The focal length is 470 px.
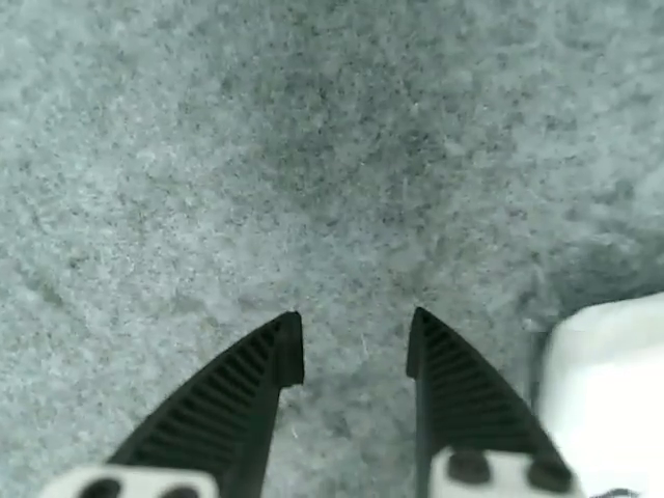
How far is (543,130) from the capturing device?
5.69 inches

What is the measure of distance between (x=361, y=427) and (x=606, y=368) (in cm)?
8.5

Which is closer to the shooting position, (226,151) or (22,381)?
(226,151)

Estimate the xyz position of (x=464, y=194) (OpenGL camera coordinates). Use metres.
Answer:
(0.043, 0.018, -0.150)

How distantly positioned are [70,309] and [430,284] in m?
0.125

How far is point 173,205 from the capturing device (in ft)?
0.499

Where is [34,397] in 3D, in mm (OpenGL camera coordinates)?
(-110, -54, -174)

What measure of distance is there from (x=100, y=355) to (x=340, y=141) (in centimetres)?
11.4

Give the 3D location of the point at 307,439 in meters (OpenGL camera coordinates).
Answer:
(-0.009, -0.071, -0.177)

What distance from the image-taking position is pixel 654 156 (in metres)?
0.146

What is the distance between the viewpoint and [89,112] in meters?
0.144

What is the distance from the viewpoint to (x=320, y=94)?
142mm

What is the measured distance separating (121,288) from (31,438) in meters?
0.075

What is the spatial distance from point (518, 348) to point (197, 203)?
12.1 cm

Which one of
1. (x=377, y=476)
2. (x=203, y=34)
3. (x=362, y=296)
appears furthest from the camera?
(x=377, y=476)

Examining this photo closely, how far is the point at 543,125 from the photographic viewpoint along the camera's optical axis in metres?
0.144

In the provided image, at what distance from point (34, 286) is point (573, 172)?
0.596 feet

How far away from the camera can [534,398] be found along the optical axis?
0.172 m

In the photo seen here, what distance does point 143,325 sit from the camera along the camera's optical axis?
165 millimetres

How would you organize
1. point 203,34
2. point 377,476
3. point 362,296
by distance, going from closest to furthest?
point 203,34
point 362,296
point 377,476

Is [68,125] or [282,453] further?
[282,453]

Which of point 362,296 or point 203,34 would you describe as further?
point 362,296

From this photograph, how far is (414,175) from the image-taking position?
14.9 centimetres
